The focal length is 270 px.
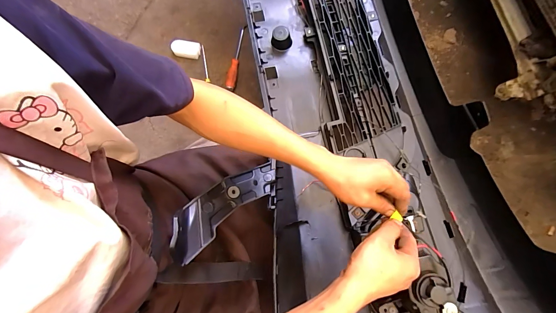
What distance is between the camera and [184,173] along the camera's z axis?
52.0 cm

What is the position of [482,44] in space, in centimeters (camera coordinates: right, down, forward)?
(80.8, -44.0, 108.3)

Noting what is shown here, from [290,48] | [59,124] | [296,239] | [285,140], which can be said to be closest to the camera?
[59,124]

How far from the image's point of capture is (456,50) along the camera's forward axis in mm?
1046

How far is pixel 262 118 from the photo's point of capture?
0.390 meters

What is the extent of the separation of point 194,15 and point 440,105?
949 mm

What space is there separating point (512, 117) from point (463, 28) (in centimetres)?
39.4

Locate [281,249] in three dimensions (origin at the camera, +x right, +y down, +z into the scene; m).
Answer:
(0.006, 0.175, 0.517)

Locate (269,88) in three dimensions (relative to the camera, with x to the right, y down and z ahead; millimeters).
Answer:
(-21, -167, 674)

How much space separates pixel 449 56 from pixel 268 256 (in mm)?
1003

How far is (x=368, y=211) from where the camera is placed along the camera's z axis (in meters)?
0.559

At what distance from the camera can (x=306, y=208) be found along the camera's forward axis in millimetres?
591

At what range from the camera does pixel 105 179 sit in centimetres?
25.9

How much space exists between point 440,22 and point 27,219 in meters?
1.343

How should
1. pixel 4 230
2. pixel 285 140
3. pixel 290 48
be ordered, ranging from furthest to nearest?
pixel 290 48, pixel 285 140, pixel 4 230

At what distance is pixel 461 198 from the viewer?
1.895ft

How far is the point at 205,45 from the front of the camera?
1027mm

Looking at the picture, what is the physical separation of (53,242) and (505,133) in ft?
4.046

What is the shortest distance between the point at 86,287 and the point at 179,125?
75.7 cm

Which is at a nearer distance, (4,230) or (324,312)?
(4,230)

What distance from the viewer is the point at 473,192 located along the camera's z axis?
564 millimetres

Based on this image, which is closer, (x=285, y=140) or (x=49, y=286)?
(x=49, y=286)

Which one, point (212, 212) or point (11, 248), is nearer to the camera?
point (11, 248)
